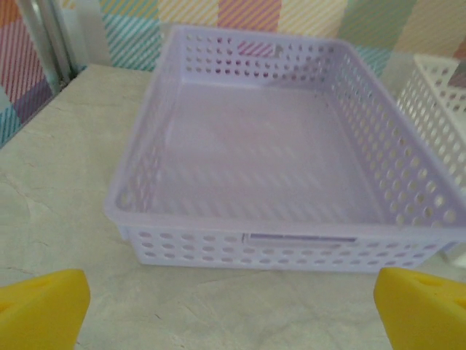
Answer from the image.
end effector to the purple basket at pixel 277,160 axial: 24.2 centimetres
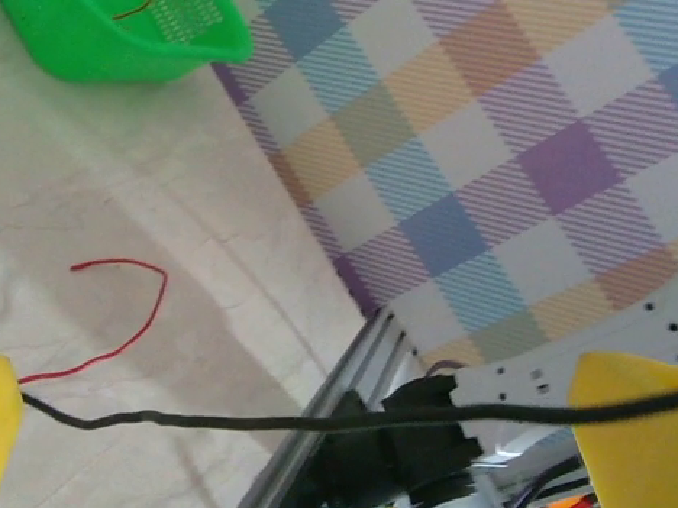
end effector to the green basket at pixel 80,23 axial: 36.5 centimetres
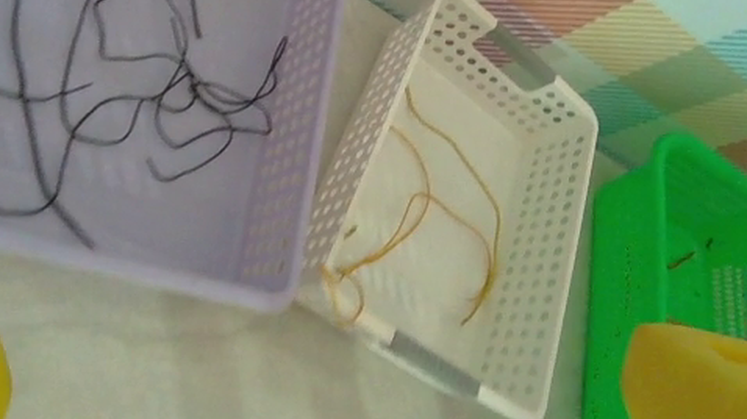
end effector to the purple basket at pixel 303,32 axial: 39.6 centimetres
